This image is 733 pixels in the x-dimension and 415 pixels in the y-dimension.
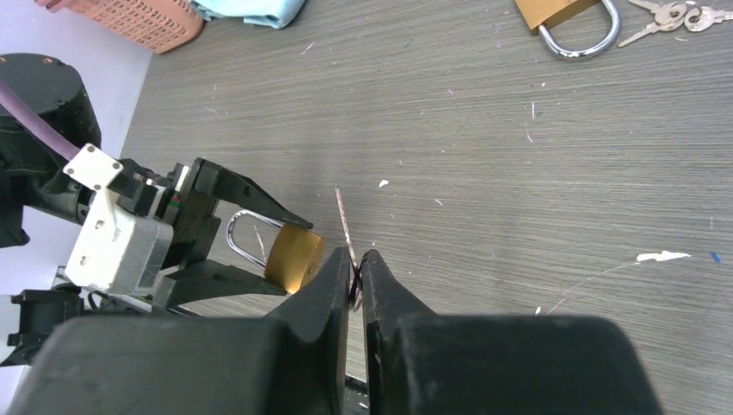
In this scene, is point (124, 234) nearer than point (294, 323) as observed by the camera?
No

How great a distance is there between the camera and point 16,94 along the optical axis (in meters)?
0.203

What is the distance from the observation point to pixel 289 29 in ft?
1.736

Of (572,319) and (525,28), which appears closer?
(572,319)

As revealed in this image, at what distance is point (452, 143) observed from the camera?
14.04 inches

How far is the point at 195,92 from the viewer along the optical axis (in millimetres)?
619

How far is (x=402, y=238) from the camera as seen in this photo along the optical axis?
359mm

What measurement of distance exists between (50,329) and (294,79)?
1.373 feet

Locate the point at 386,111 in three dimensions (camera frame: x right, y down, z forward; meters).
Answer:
(0.027, -0.109, 0.406)

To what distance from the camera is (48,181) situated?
0.827 ft

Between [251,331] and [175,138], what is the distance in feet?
2.196

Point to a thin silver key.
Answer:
(344, 226)

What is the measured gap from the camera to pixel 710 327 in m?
0.234

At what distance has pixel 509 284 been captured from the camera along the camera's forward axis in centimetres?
30.1

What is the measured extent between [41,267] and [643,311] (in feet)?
3.004

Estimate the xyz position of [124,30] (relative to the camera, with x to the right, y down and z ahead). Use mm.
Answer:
(-407, -312, 634)

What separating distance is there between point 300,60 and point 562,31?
315mm

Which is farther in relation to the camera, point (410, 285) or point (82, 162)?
point (410, 285)
